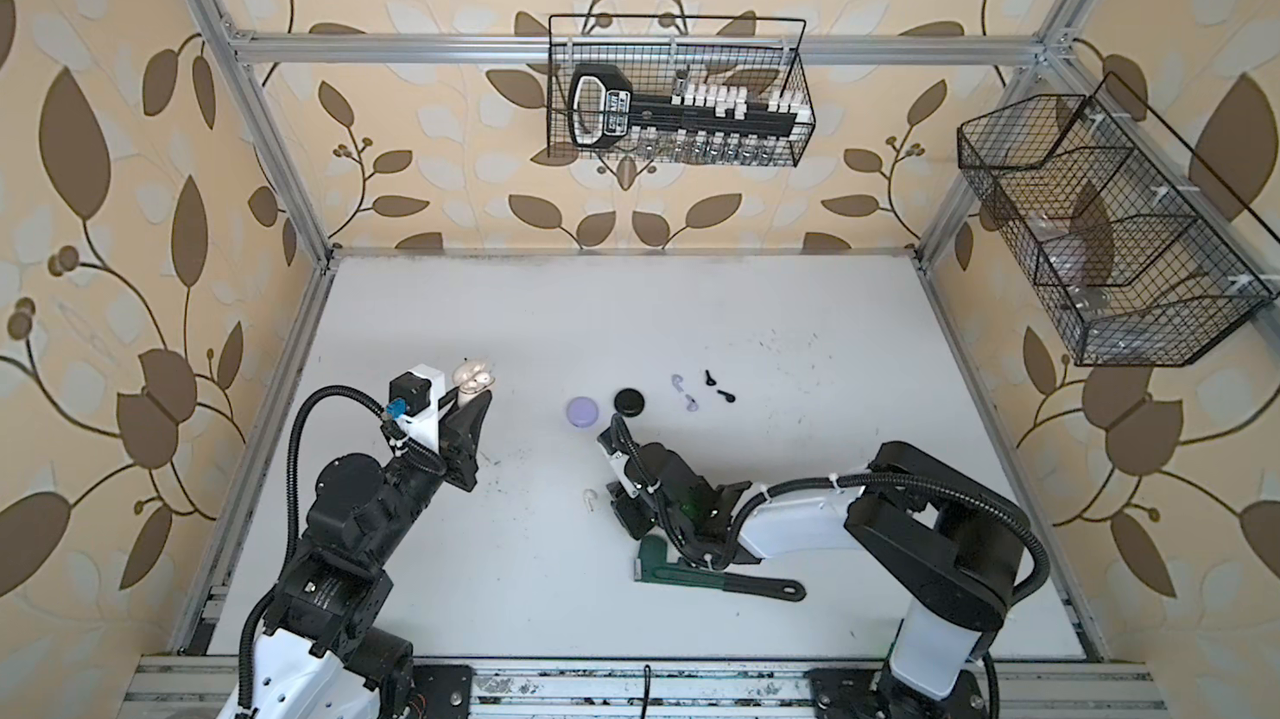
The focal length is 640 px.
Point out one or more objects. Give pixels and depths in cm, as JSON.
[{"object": "black socket set holder", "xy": [605, 109], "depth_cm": 85.1}, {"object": "purple round charging case", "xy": [580, 412], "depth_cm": 99.5}]
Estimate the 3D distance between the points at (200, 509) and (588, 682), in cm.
59.0
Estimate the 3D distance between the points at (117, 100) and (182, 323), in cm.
28.8
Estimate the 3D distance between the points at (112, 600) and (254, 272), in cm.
50.8
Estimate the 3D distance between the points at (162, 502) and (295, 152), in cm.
59.2
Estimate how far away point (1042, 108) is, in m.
0.94
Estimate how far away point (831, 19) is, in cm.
91.5
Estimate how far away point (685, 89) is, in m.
0.82
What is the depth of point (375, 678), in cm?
63.5
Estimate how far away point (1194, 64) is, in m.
0.72
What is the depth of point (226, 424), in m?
0.97
